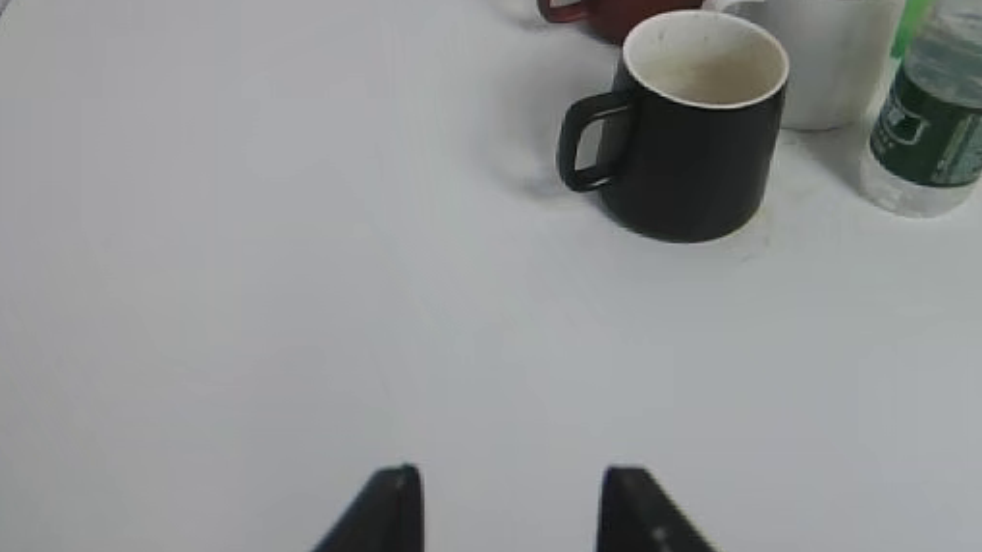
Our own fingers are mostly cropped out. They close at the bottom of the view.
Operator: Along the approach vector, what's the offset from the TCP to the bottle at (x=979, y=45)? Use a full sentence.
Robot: Along where the gripper points, the separation between its tips and the bottle at (x=979, y=45) is 34.9 centimetres.
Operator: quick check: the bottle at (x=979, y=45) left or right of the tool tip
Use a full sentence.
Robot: Aligning the TCP with the bottle at (x=979, y=45) requires a shift to the right.
